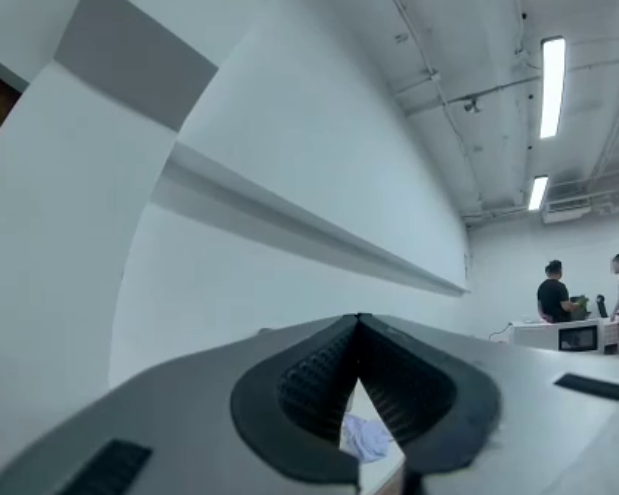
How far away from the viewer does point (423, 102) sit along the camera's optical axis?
172.7 centimetres

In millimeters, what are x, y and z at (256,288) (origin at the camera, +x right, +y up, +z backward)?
(-209, -164, -895)

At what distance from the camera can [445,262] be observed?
251.1 centimetres

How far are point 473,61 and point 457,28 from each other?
36.8 centimetres

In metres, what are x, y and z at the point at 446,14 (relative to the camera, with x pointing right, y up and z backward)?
(1.013, 1.825, -0.952)

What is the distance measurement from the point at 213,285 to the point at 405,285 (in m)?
1.668

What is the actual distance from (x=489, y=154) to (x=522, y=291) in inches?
120.61

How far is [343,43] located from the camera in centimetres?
116.0

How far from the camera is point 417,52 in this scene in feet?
4.106

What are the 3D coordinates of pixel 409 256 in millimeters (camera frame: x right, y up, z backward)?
(776, -86, -1638)

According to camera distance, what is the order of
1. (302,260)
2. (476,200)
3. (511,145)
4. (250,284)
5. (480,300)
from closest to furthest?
(250,284)
(302,260)
(511,145)
(476,200)
(480,300)

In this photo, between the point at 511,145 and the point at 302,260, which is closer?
the point at 302,260

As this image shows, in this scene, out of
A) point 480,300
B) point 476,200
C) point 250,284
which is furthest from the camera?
point 480,300

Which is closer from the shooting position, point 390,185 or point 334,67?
point 334,67

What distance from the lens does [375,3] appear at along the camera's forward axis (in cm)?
98.9

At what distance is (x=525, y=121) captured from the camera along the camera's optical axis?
164.4 centimetres

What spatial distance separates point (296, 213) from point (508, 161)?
3494mm

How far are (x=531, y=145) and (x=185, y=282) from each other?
3.910 m

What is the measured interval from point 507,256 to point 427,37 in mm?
4568

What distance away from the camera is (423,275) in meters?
2.183

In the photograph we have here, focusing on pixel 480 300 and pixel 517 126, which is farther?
pixel 480 300

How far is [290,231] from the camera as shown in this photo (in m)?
1.024

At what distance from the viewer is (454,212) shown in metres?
3.356
